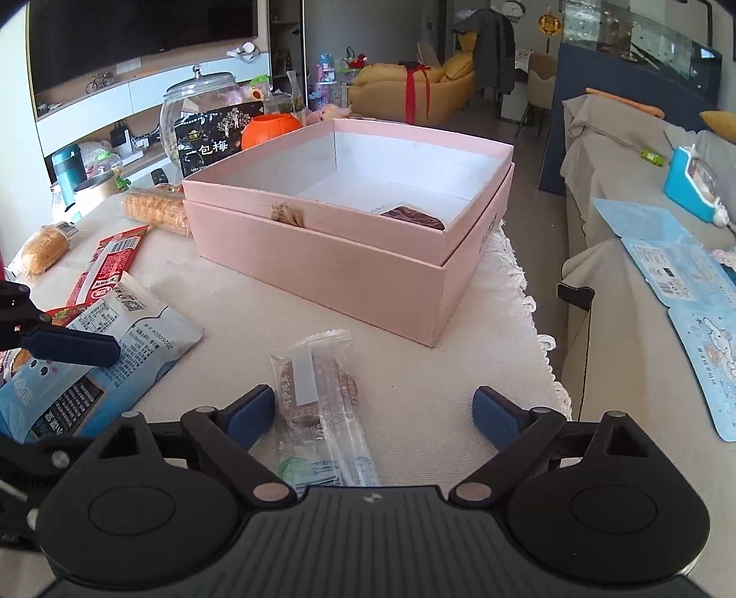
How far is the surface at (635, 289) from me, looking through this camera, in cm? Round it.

I'd say 39 cm.

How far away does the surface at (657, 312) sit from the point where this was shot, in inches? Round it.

Somewhere near 13 in.

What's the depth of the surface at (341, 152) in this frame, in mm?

Looks like 356 mm.

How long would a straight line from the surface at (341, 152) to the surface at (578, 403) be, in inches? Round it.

Roughly 21 in in a straight line.

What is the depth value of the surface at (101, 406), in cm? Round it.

Close to 13 cm.

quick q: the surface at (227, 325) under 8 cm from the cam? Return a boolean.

false

